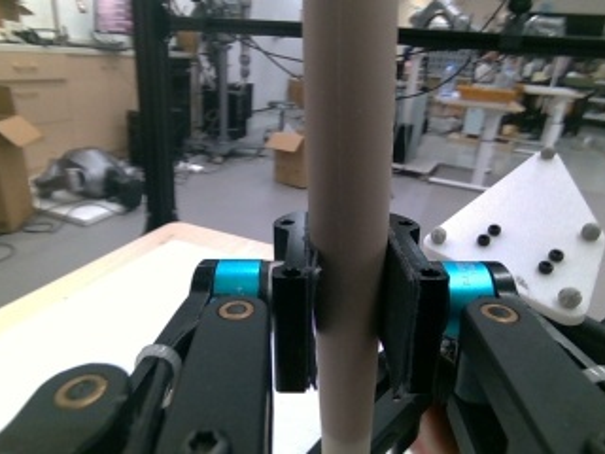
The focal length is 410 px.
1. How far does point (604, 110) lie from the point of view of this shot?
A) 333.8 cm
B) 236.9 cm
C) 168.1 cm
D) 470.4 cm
D
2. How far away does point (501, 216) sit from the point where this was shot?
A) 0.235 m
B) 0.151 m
B
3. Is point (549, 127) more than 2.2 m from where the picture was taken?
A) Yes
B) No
A
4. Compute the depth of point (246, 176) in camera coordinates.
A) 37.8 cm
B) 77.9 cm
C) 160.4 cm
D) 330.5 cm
D
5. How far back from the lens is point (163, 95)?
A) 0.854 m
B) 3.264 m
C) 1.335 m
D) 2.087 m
C
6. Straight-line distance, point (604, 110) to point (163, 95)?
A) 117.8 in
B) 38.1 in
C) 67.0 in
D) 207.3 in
D
